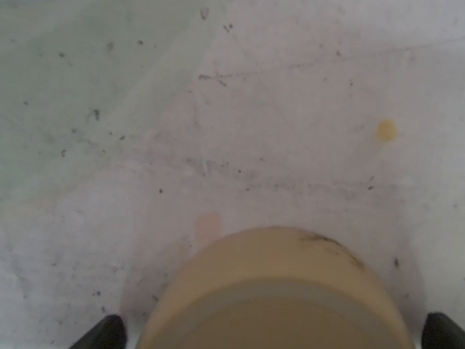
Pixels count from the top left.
Operator: how much distance between gripper fingers and the loose tan lid at pixel <277, 346>
In cm, please.
Robot: approx 2.2 centimetres
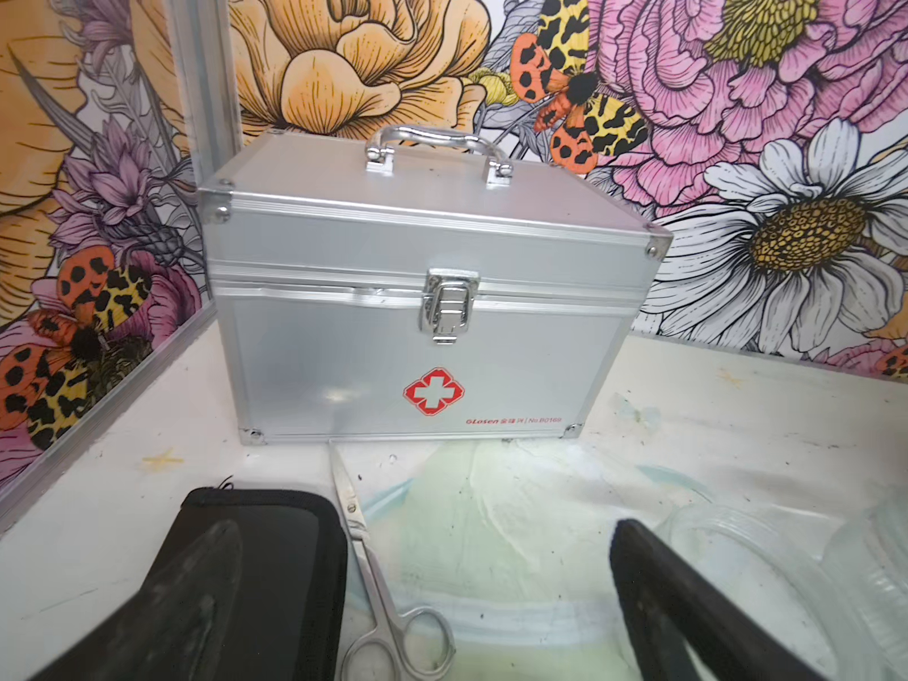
Operator: how much distance between gripper fingers and the silver metal case at pixel <423, 306>
In cm, please.
Robot: approx 12.8 centimetres
